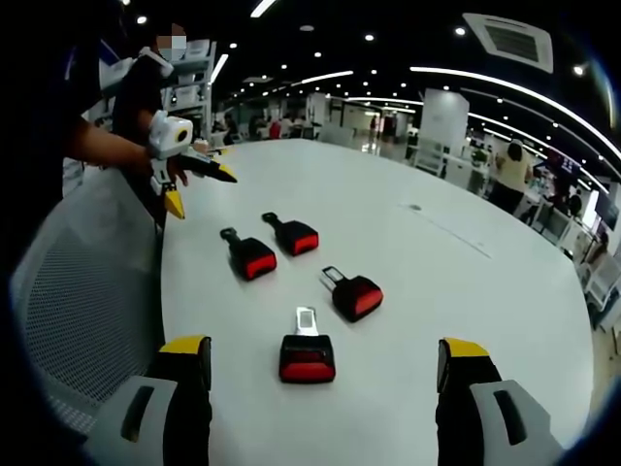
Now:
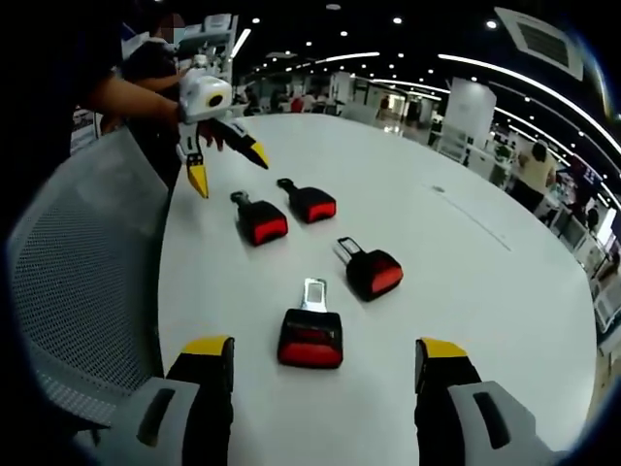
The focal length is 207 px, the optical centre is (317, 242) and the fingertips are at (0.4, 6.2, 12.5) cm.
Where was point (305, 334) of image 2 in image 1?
[301, 355]
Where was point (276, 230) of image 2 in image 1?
[266, 265]
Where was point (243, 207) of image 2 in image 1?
[233, 244]
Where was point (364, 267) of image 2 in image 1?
[347, 292]
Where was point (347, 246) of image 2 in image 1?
[331, 274]
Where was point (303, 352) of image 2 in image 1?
[300, 371]
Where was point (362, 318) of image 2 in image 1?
[349, 338]
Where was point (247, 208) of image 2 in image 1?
[238, 245]
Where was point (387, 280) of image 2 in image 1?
[369, 302]
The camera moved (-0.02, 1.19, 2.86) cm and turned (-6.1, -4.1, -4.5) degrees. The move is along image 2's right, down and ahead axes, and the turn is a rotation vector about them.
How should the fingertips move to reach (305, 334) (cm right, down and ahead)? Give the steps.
Match in image 1: (301, 355)
Lens distortion: too large to triangulate
Estimated depth ≈ 14.6 cm
Right of the camera ≈ -0.9 cm
Down from the camera ≈ 7.0 cm
Offset = (right, down, depth) - fingertips = (-0.9, 7.0, 14.6) - (0.4, 6.2, 12.5) = (-1.3, 0.8, 2.1) cm
If I closed now, would that point be between the fingertips? no
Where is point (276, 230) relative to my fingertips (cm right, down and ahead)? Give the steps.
Match in image 1: (266, 265)
Lens distortion: small
Corrected for the turn = (266, 265) rotated by (6.1, 4.1, 4.5) degrees = (281, 239)
Shift in y = 239 - 230 = 9 px, too small to triangulate
Estimated depth ≈ 25.6 cm
Right of the camera = (x - centre x) · depth / focal length = (276 - 317) · 25.6 / 207 = -5.1 cm
Down from the camera = (y - centre y) · depth / focal length = (230 - 242) · 25.6 / 207 = -1.5 cm
Offset = (right, down, depth) - fingertips = (-5.1, -1.5, 25.6) - (0.4, 6.2, 12.5) = (-5.5, -7.7, 13.1) cm
If I closed now, would that point be between the fingertips? no
